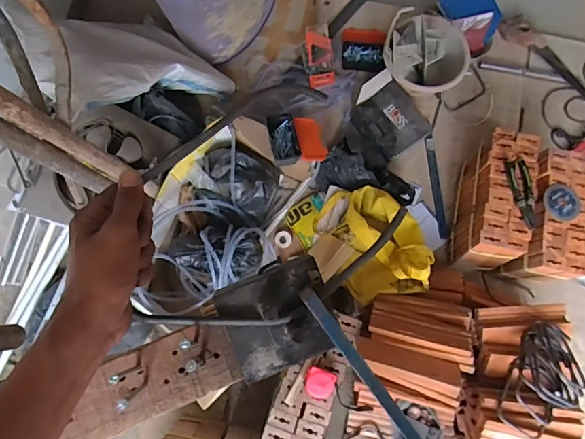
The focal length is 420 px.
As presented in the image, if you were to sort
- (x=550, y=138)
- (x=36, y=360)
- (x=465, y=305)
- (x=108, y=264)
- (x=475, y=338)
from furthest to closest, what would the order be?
(x=550, y=138)
(x=465, y=305)
(x=475, y=338)
(x=108, y=264)
(x=36, y=360)

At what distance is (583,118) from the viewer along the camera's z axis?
145.7 centimetres

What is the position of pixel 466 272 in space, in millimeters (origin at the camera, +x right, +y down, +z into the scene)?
(506, 155, 1254)

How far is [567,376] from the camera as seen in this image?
985mm

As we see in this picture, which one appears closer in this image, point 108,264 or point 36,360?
point 36,360

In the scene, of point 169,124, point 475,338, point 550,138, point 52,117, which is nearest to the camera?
point 52,117

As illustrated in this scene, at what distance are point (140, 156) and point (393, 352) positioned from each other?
89.0 cm

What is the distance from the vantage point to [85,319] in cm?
27.4

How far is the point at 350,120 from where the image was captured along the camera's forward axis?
55.01 inches

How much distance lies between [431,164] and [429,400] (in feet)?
2.423

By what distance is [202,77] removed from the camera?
1.253 meters

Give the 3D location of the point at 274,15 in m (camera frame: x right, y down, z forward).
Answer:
(-0.065, -0.708, 1.472)

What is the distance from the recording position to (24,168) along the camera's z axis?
3.468 ft

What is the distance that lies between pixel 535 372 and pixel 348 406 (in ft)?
1.441

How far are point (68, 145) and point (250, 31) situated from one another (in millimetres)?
793

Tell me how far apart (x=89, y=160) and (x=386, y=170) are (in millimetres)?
844

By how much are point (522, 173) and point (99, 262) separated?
45.57 inches

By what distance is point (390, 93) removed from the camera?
4.442ft

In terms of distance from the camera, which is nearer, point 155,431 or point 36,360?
point 36,360

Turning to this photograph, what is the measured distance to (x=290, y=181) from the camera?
1.340 metres

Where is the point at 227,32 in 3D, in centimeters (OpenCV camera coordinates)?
(-20.2, -57.5, 129.8)

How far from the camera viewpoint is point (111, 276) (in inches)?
11.29

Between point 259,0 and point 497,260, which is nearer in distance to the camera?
point 497,260
